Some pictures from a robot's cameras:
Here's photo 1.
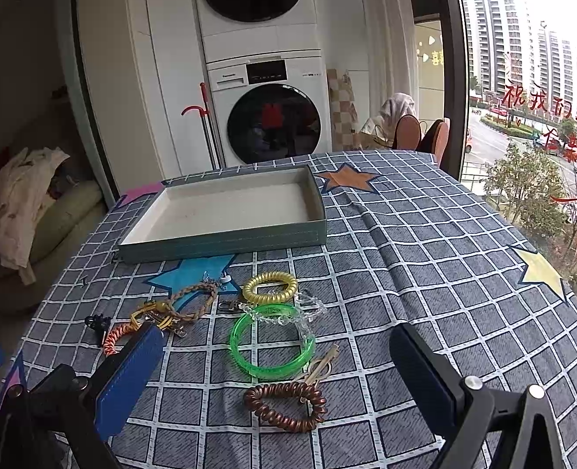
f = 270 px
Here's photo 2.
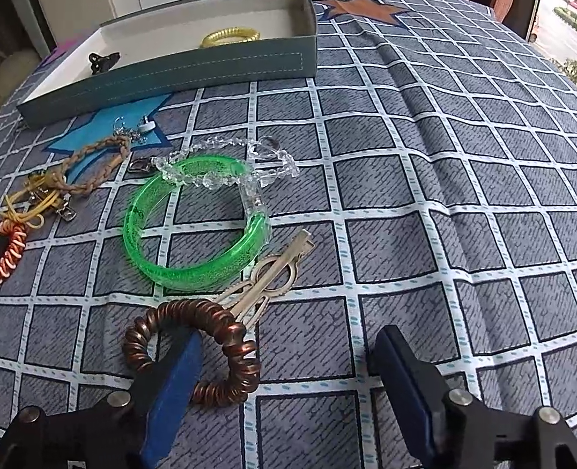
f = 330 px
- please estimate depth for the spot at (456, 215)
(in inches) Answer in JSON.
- {"answer_in": 6.1}
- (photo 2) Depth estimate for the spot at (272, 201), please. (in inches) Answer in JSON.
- {"answer_in": 6.6}
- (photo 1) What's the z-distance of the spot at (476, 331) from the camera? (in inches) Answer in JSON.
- {"answer_in": 7.9}
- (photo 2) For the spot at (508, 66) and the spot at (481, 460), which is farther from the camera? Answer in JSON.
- {"answer": "spot at (508, 66)"}
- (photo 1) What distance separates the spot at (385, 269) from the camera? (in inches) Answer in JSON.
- {"answer_in": 11.4}
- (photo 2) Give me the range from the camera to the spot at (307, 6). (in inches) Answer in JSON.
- {"answer_in": 11.4}
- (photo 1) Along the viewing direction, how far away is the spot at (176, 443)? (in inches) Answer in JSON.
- {"answer_in": 5.7}
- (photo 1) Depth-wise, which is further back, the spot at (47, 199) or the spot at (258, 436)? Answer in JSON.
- {"answer": "spot at (47, 199)"}
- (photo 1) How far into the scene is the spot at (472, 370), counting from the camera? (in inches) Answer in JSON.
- {"answer_in": 6.6}
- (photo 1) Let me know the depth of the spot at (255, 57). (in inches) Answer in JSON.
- {"answer_in": 44.7}
